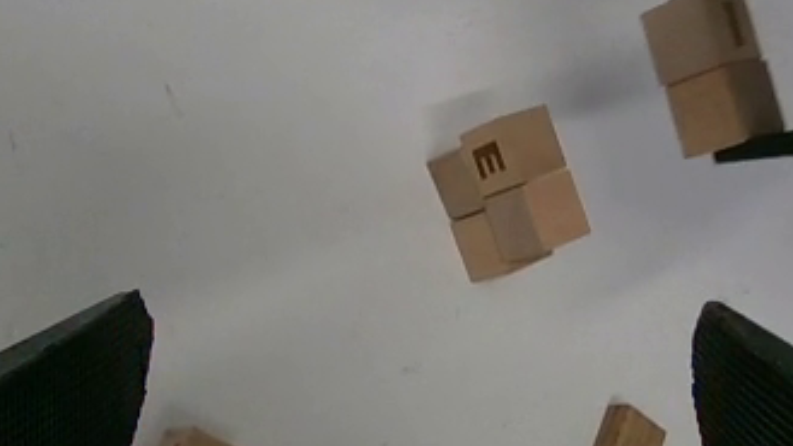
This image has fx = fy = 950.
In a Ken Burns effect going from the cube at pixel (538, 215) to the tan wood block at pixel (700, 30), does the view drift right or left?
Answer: right
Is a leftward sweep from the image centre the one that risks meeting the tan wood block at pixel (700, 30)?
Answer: no
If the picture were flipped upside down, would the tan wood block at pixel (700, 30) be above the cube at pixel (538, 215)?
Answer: no
